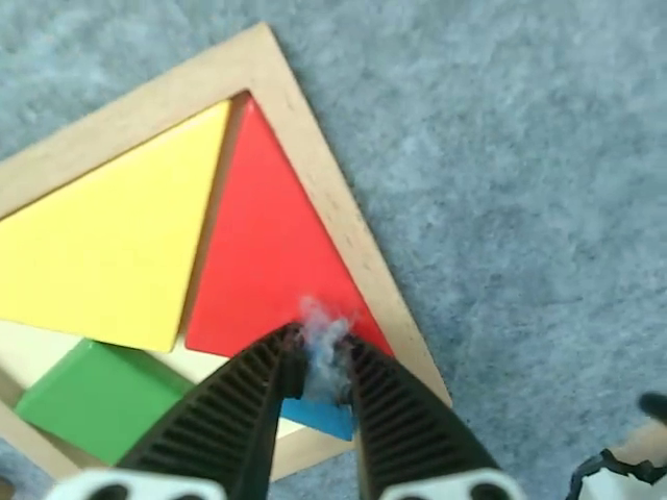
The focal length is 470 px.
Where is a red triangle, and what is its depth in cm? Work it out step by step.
Location: (272, 257)
Opposite edges: (197, 293), (322, 226)
Size in pixels = √((322 - 197)² + (293 - 226)²) = 142 px
True size ≈ 3.7 cm
Depth = focal length × true size / size in pixels = 470 × 3.7 / 142 = 12.2 cm
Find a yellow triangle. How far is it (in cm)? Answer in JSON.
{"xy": [98, 255], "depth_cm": 11.2}
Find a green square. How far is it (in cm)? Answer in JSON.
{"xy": [105, 393], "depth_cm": 13.0}
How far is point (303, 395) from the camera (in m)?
0.114
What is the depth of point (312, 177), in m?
0.109
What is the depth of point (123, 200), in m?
0.107
